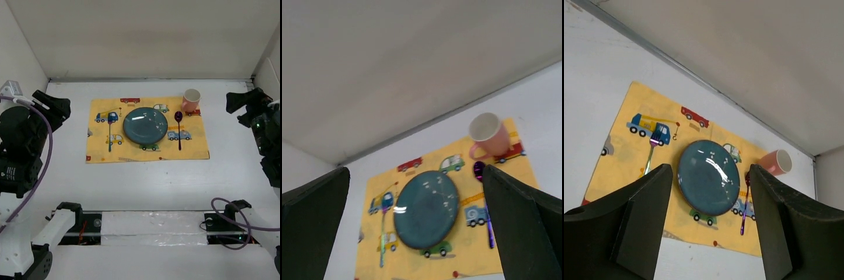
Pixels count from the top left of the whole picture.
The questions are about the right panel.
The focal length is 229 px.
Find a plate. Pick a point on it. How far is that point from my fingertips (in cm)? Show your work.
Where the fingertips would meet: at (709, 168), depth ≈ 14.9 cm
Plate: at (708, 181), depth ≈ 64.4 cm
Ahead = object depth - fingertip depth = 64.4 - 14.9 = 49.5 cm
Right of the fingertips ≈ -2.2 cm
Down from the fingertips ≈ 9.2 cm
Total distance = √(ahead² + right² + down²) = √(49.5² + (-2.2)² + 9.2²) = 50.4 cm
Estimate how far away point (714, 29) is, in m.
0.630
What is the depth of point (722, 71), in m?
0.753
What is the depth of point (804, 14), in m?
0.564
